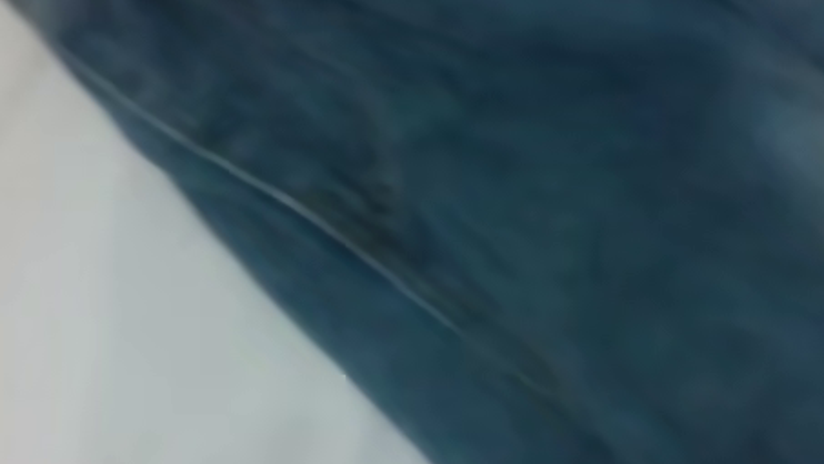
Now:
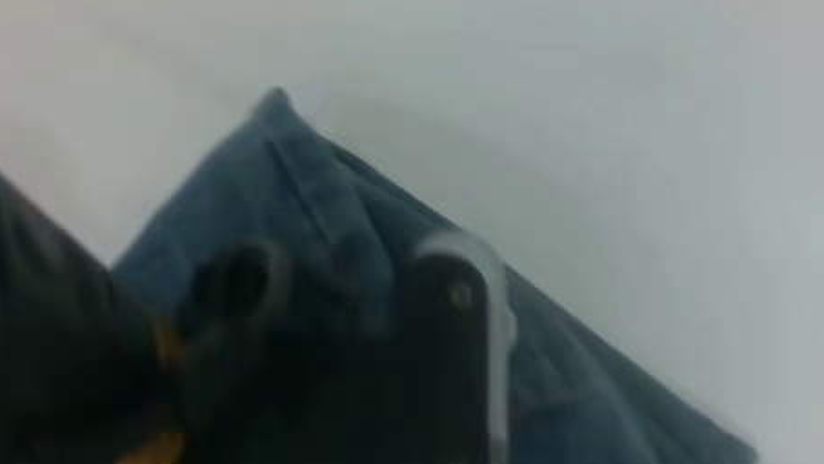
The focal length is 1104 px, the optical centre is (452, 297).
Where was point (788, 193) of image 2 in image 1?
out of view
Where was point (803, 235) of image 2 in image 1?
out of view
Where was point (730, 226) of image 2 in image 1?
out of view
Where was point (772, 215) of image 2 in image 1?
out of view
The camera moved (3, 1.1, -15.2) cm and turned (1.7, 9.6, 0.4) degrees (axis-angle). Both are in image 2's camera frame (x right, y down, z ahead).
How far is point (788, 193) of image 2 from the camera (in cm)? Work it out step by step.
In image 1: out of view, so can't triangulate
Estimated depth ≈ 41.6 cm
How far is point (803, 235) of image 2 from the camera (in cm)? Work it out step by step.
In image 1: out of view, so can't triangulate
Estimated depth ≈ 40.9 cm
